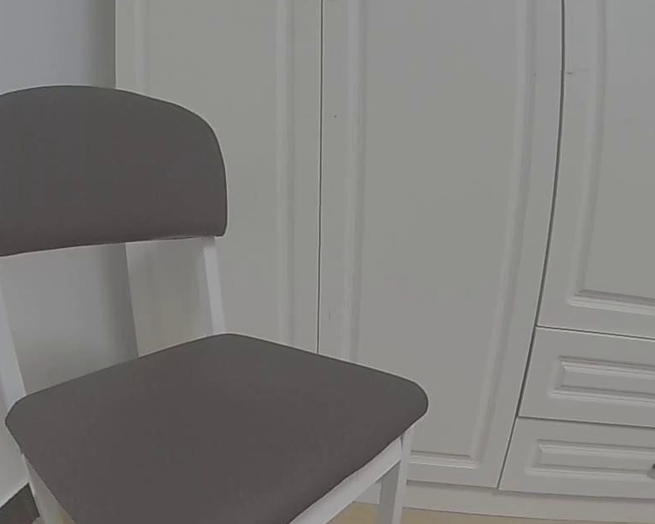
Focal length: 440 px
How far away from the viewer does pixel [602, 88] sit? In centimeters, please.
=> Around 68.6 centimeters
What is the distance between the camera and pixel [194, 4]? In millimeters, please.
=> Around 765 millimeters
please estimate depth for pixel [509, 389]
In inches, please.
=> Around 30.8 inches
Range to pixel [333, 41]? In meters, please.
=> Around 0.743 meters
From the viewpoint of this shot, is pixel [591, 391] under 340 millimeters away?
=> Nope
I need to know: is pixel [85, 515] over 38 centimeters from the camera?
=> Nope
